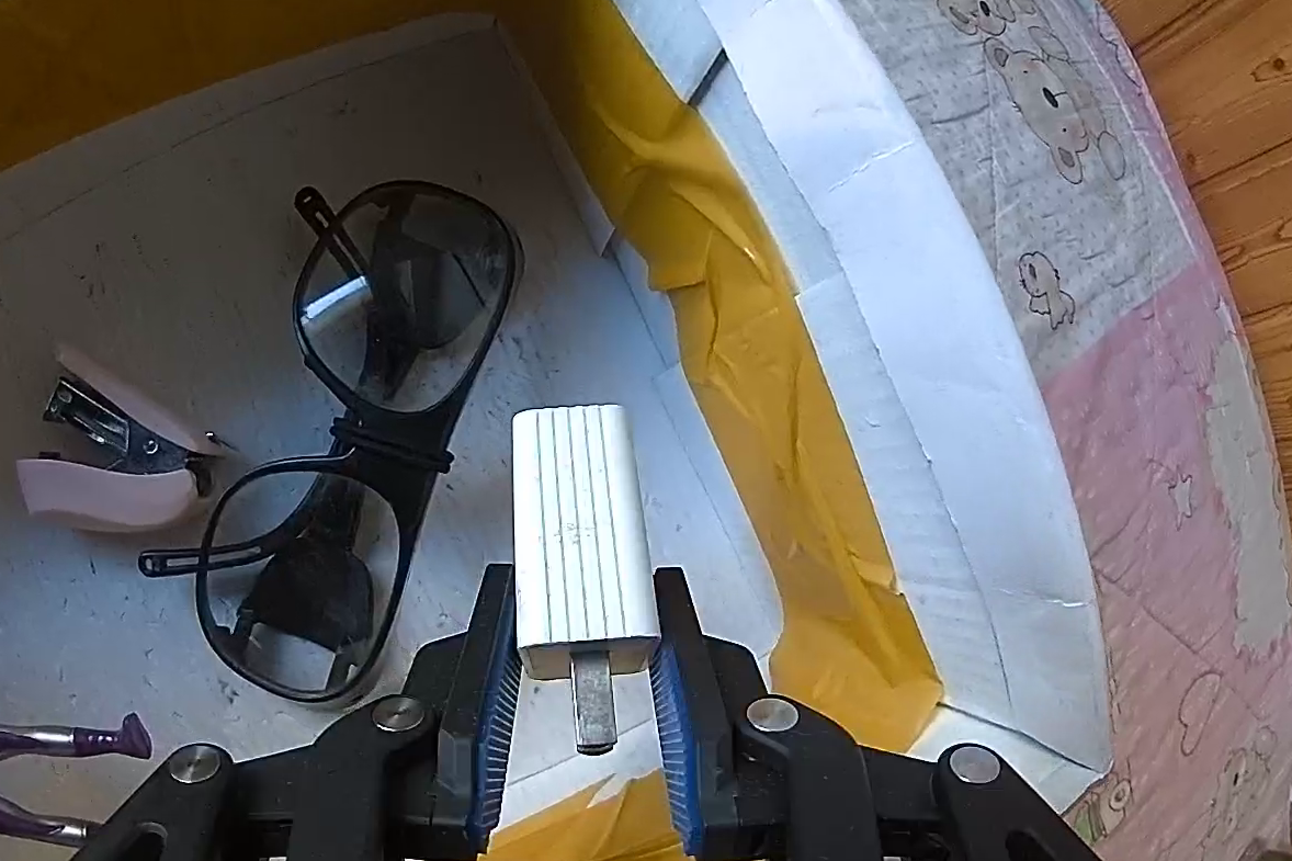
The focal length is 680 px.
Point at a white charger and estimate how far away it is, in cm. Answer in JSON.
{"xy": [585, 590], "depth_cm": 10.0}
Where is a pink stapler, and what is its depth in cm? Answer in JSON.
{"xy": [153, 482], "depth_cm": 14.3}
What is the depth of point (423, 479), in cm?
15.1
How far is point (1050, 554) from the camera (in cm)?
7.4
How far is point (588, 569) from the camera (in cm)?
10.2
